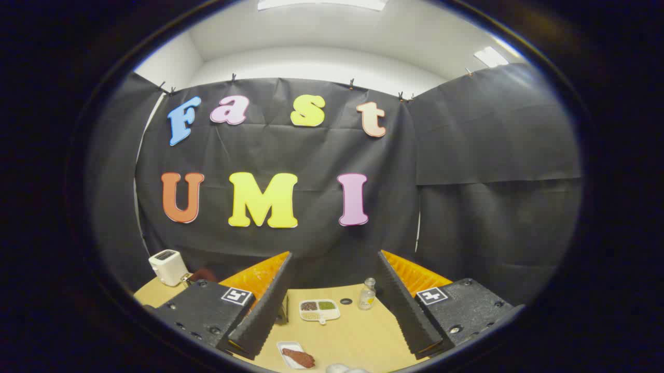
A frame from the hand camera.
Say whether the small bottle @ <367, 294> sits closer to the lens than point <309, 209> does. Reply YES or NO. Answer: YES
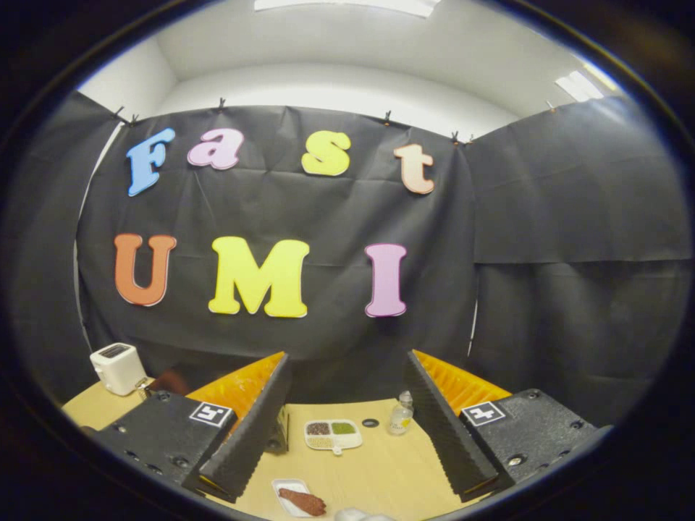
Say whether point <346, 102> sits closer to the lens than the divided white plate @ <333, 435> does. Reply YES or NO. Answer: NO
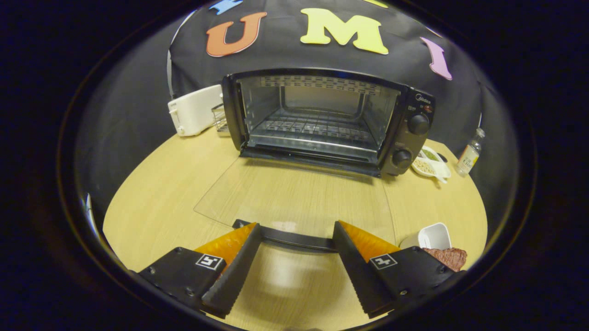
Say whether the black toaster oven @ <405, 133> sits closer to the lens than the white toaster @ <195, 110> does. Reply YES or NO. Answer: YES
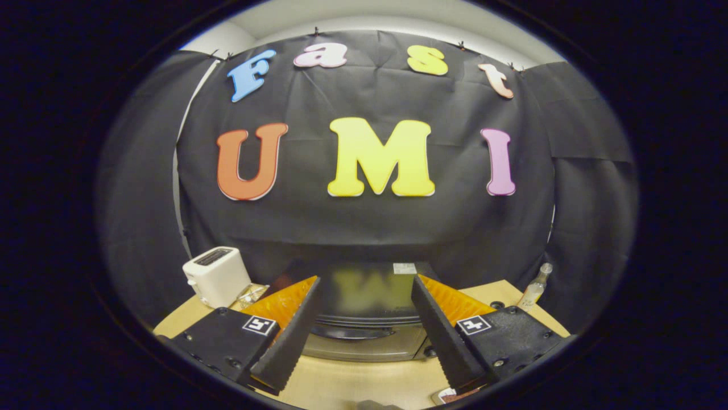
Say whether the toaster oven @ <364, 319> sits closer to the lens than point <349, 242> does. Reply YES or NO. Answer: YES
